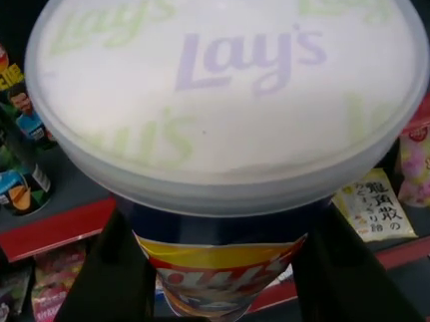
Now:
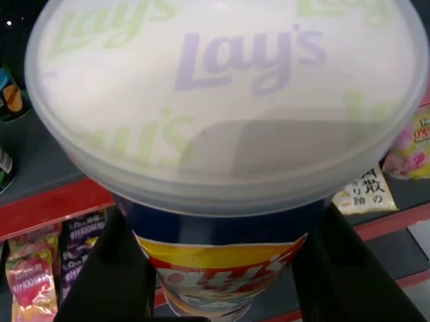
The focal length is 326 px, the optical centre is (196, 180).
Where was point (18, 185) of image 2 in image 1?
[54, 204]
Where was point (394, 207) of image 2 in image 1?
[413, 235]
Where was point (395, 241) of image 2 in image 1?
[420, 274]
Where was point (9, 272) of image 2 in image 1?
[34, 300]
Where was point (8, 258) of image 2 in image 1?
[34, 286]
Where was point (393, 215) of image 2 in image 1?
[413, 242]
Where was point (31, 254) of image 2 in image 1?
[56, 283]
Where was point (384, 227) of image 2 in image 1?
[405, 255]
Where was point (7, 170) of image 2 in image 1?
[46, 190]
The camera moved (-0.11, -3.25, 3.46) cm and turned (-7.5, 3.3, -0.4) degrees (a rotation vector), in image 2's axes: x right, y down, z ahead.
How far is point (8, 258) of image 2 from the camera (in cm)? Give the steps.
Same point in image 1: (34, 286)
Lens distortion: small
With the camera's turn undone = (34, 286) rotated by (7.5, -3.3, 0.4) degrees = (15, 242)
Disparity in y = 242 - 258 = -16 px
Pixels from centre = 242 - 180 = 62 px
Depth = (focal length * move down - pixels from centre * move ahead) / disparity = (326 * (-3.25) - 62 * 3.46) / (-16) = (-1059.5 - 214.52) / (-16) = -1274.02 / (-16) = 79.6 cm
